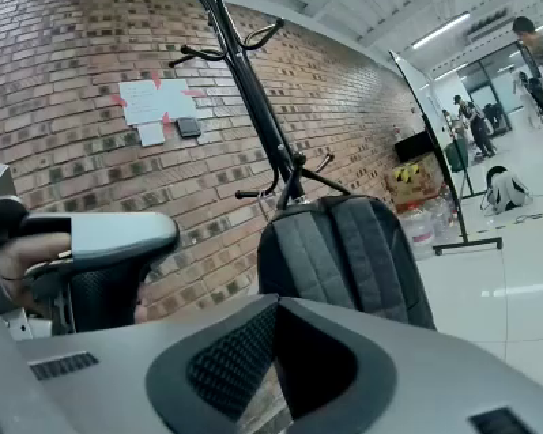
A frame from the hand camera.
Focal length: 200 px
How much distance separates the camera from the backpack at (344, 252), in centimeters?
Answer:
28.9 centimeters
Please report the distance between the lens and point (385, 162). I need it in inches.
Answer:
65.0 inches
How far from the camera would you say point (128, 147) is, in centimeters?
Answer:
60.1 centimeters
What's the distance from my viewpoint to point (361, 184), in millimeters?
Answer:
1339 millimeters
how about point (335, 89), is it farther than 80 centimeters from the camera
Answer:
yes
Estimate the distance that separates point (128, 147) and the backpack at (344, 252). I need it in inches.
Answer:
28.7 inches
